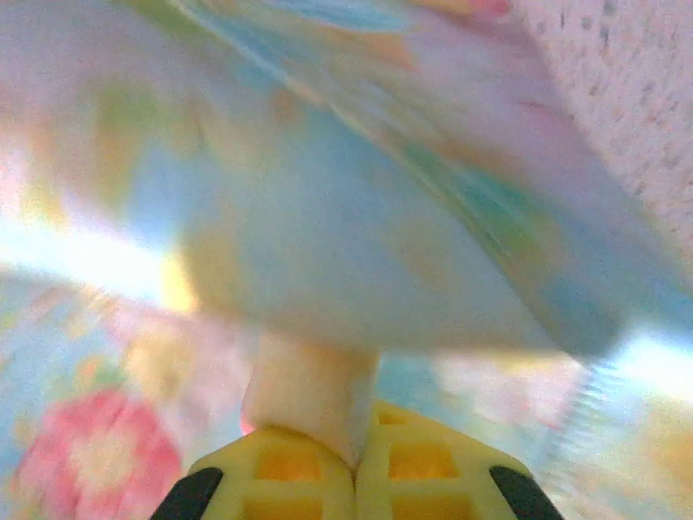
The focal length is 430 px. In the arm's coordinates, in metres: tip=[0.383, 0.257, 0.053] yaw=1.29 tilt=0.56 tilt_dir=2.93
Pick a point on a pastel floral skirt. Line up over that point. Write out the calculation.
Pastel floral skirt: at (325, 217)
Where the gripper would land: (359, 386)
Offset right in the image: about -0.010 m
Offset up in the image: about 0.054 m
Image right, in the arm's axes = (cos(yaw), sin(yaw)) = (cos(1.29), sin(1.29)) = (0.277, 0.961)
Image up, in the arm's axes = (-sin(yaw), cos(yaw)) = (-0.961, 0.277)
Move = offset right * image right + offset up * image up = -0.010 * (0.277, 0.961) + 0.054 * (-0.961, 0.277) = (-0.055, 0.005) m
Target = tip + move = (0.383, 0.257) + (-0.055, 0.005) = (0.328, 0.262) m
Length of the move = sqrt((-0.055)^2 + 0.005^2) = 0.055 m
Lined up to begin with (within 0.02 m)? 0.055 >= 0.02, so no
